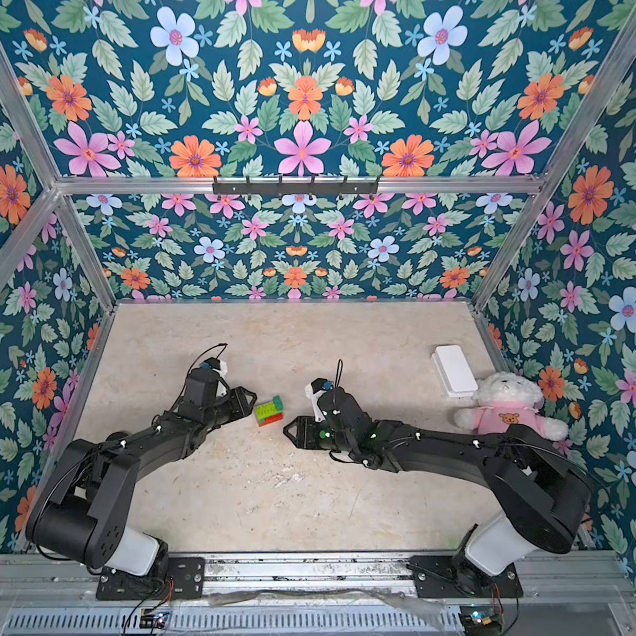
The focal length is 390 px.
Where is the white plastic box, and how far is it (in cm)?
(451, 363), 101.7 cm
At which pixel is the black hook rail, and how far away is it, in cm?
(249, 188), 94.4 cm
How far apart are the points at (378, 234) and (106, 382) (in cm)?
84.8
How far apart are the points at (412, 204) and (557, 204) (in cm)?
33.3
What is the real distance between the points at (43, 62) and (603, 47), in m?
1.089
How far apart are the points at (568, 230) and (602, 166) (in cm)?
14.5
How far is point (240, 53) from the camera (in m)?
0.743
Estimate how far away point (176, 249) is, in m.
1.116
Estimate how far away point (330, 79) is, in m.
0.779
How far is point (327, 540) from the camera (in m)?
0.800
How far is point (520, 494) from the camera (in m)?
0.449
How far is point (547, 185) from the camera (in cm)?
93.7
